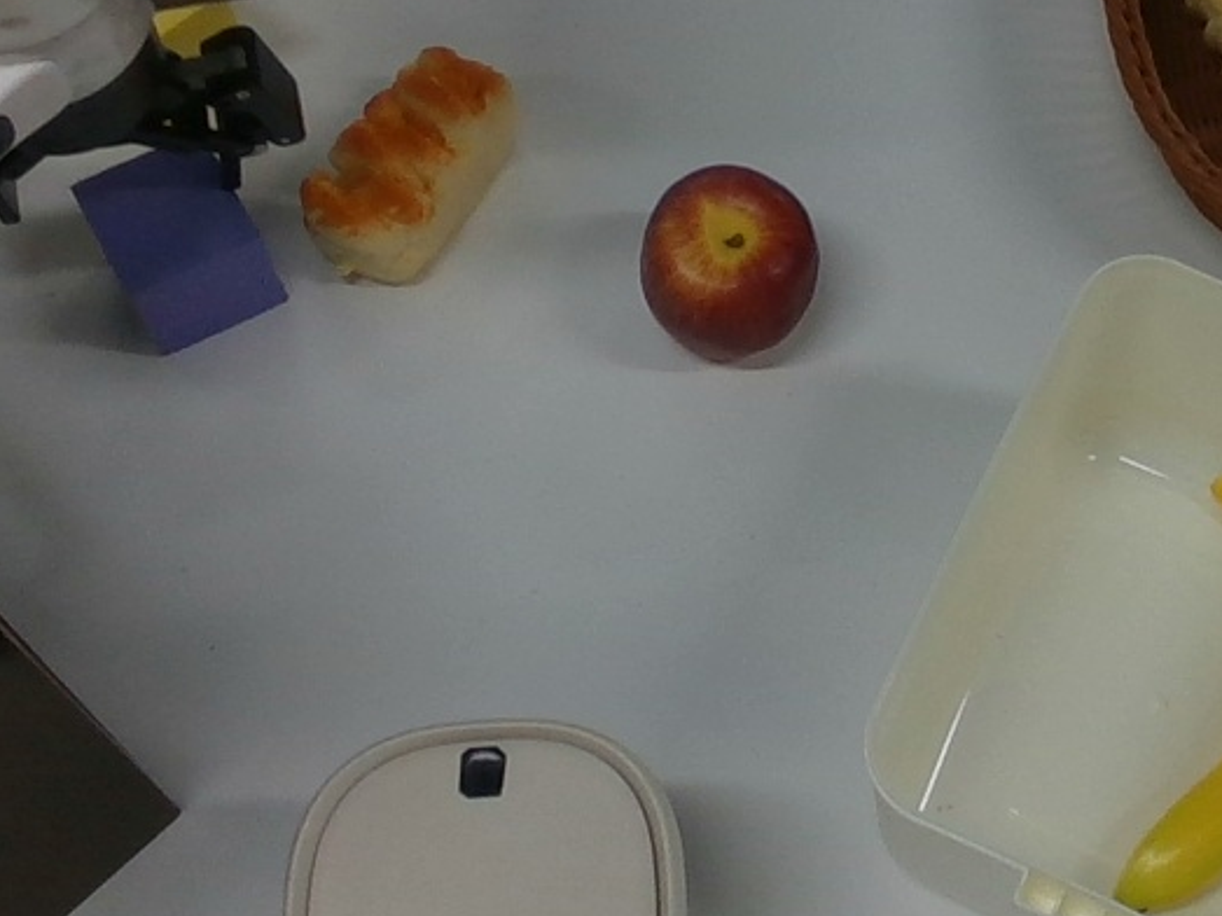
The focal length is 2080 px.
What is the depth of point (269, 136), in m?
0.852
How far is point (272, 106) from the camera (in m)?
0.825
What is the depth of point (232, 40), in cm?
80.8
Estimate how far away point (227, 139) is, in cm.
84.8
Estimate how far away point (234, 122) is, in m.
0.854
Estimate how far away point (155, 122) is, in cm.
81.7
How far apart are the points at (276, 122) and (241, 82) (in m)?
0.039
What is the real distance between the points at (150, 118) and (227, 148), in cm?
4.2
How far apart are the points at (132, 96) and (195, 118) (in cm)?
7.3
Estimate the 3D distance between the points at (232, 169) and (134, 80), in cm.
12.3
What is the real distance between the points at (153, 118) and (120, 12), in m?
0.122
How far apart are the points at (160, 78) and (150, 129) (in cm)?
4.3
